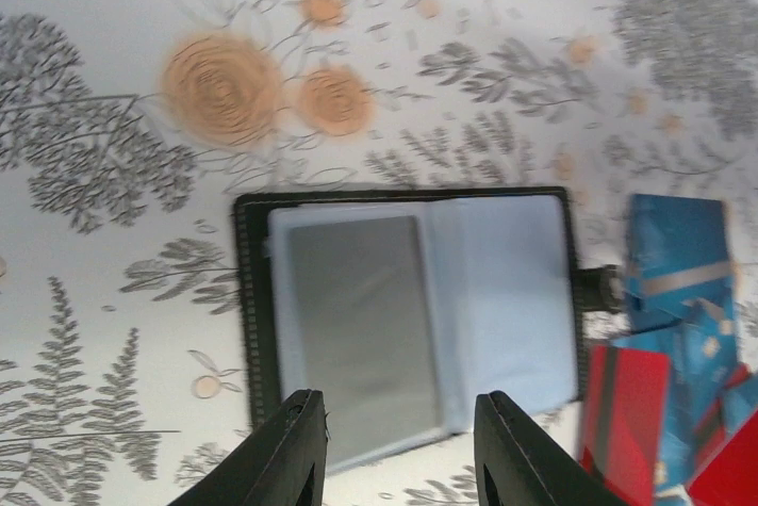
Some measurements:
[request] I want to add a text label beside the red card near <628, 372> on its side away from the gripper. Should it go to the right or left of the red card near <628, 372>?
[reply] Right.
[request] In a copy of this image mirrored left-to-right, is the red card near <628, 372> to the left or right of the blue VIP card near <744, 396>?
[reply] Right.
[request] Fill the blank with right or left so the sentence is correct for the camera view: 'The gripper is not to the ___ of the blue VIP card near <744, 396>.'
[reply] Right.
